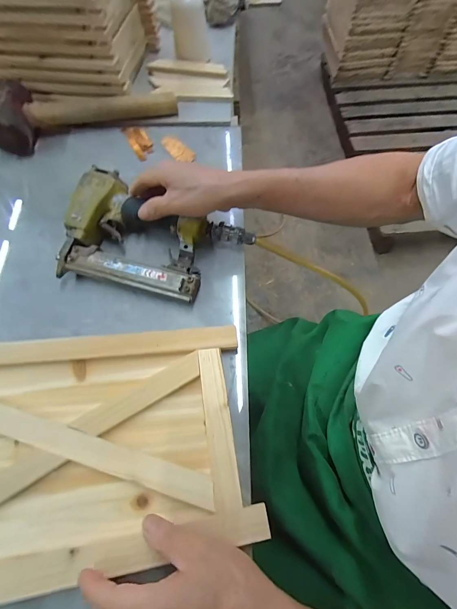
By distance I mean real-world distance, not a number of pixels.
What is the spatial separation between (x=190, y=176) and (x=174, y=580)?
0.356 metres

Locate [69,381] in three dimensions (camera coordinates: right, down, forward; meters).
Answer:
(-0.171, 0.083, 0.324)

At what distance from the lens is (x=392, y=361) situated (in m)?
0.243

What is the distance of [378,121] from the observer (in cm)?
129.0

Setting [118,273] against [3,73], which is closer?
[118,273]

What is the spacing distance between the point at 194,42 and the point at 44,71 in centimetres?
26.4

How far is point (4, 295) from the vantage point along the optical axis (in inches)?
14.39

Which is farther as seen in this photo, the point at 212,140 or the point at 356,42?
the point at 356,42

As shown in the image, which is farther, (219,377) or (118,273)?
(118,273)

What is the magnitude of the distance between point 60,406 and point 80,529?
0.371 feet

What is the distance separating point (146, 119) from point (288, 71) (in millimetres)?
1530

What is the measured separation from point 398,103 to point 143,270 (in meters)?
1.528

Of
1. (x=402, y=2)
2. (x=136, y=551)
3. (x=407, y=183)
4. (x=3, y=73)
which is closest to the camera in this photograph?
(x=136, y=551)

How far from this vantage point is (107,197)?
382mm

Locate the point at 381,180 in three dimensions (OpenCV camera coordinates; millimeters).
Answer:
(164, -133, 321)

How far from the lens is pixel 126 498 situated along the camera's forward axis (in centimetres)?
28.1

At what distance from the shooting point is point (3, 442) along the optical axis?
0.299 metres

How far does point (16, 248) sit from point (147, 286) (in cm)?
19.8

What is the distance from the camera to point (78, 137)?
0.485 metres

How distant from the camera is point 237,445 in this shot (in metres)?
0.308

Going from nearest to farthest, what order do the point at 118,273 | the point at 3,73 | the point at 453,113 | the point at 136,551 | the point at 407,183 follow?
the point at 136,551
the point at 407,183
the point at 118,273
the point at 3,73
the point at 453,113

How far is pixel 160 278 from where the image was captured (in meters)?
0.361

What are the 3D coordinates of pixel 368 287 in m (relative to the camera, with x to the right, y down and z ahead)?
(0.500, -0.062, 1.072)
